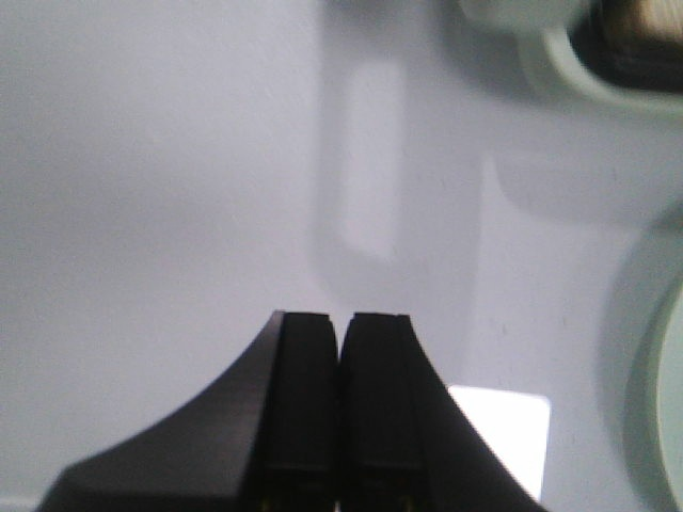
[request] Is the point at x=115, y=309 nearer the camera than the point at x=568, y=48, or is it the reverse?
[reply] the point at x=568, y=48
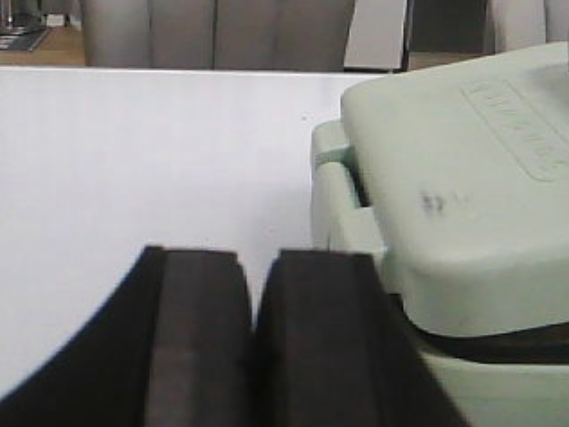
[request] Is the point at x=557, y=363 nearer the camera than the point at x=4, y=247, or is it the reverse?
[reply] the point at x=557, y=363
